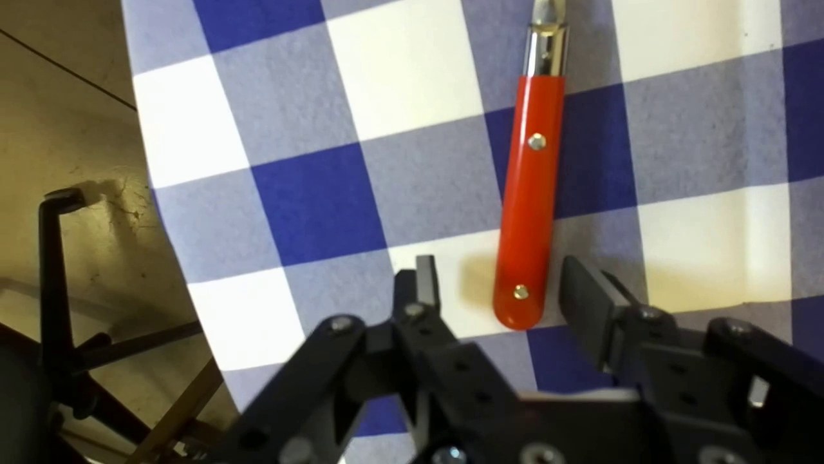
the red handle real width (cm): 1.7
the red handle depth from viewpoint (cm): 15.6
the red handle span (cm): 8.8
